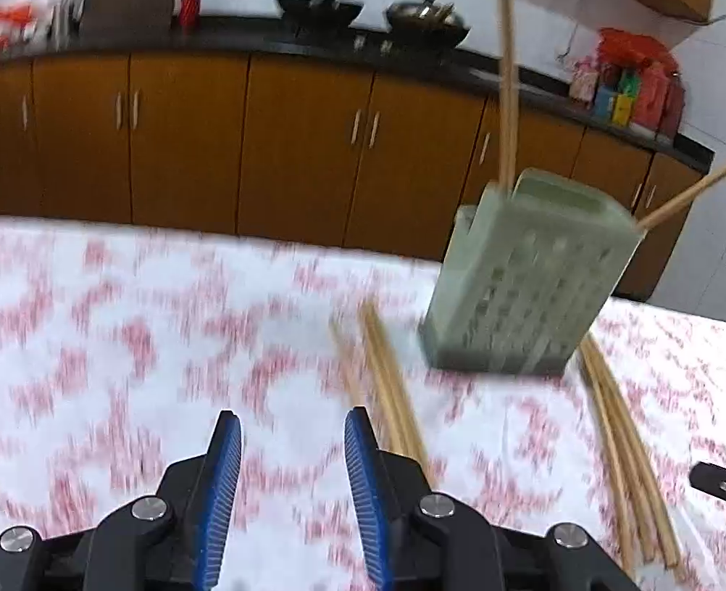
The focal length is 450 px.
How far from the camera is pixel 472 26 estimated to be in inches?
65.14

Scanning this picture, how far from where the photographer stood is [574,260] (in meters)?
0.28

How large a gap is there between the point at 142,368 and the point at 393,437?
166 mm

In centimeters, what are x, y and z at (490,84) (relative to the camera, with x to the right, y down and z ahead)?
(43.7, -68.5, 131.6)

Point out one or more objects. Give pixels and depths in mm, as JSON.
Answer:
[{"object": "bottles", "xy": [630, 90], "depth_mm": 1644}]

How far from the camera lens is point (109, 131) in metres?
1.21

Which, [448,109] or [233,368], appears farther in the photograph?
[448,109]

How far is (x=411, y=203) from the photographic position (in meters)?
1.51

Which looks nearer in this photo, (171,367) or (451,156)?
(171,367)

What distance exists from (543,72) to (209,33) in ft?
4.80

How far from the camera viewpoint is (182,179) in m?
1.35

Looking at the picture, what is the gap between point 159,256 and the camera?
364 mm

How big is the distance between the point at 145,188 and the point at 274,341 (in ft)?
4.22

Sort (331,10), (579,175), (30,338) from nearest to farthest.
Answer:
(30,338), (331,10), (579,175)

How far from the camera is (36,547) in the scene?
5.4 centimetres

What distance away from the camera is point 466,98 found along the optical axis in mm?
1314

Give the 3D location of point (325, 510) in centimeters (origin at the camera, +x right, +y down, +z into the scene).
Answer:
(-1.7, 11.2, 21.4)

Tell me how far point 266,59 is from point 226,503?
1.34 metres
